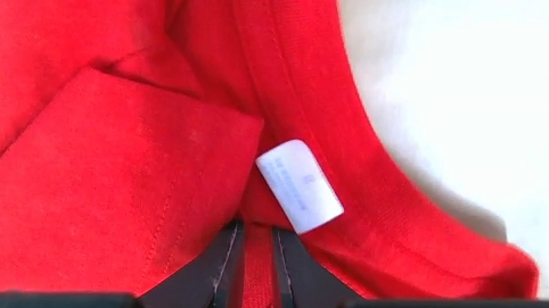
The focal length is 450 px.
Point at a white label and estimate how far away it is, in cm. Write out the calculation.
Position in the image: (293, 174)
Edges: (278, 147), (321, 224)
Size in the image = √((321 − 278)² + (224 − 147)²) = 88 px
Actual size ≈ 2.6 cm
Distance from the camera = focal length × actual size / size in the image = 450 × 2.6 / 88 = 13.3 cm
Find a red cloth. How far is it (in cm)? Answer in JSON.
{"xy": [104, 63], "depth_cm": 12.8}
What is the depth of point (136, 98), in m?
0.128
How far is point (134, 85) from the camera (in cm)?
12.8
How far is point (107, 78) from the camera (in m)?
0.128
